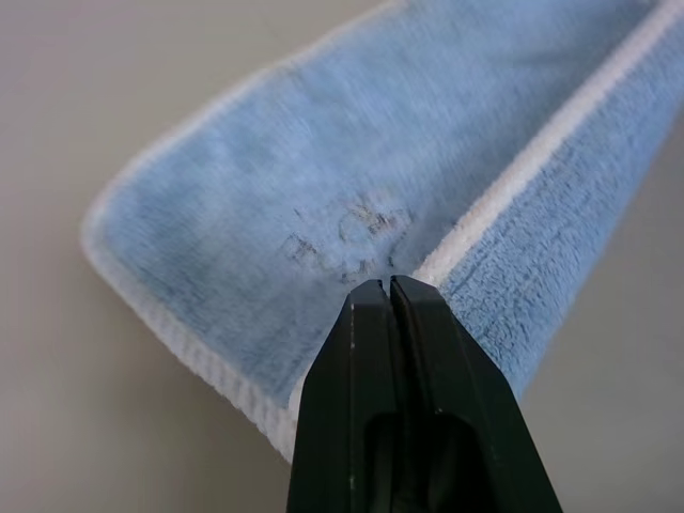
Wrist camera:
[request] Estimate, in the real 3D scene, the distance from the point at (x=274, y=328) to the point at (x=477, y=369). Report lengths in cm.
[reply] Approx. 6.9cm.
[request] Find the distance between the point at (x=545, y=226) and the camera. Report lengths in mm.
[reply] Approx. 113mm.
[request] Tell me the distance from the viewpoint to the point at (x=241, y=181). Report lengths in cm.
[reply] Approx. 14.4cm.
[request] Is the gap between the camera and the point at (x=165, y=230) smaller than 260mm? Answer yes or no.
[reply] Yes.
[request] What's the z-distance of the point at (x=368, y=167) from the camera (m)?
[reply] Approx. 0.150m.
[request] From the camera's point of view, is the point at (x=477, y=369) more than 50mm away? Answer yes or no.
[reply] Yes.
